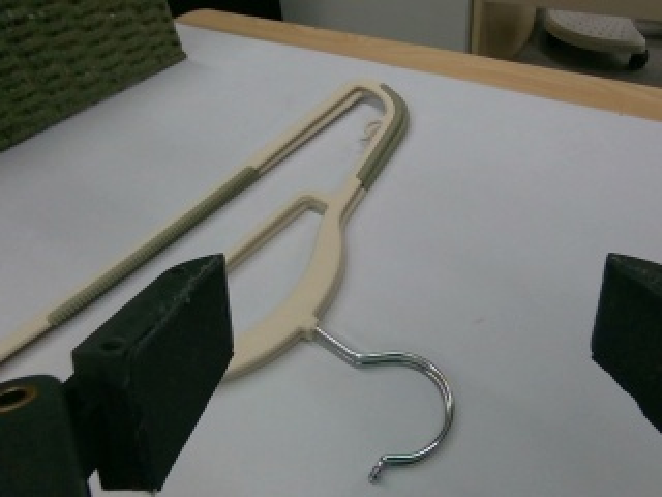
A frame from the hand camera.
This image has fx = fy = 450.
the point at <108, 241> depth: 297 mm
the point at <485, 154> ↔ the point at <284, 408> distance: 212 mm
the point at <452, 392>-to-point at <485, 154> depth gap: 112 mm
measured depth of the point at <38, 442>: 56 mm
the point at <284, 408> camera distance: 198 mm
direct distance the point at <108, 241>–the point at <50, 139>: 169 mm
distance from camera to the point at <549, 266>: 228 mm
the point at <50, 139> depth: 404 mm
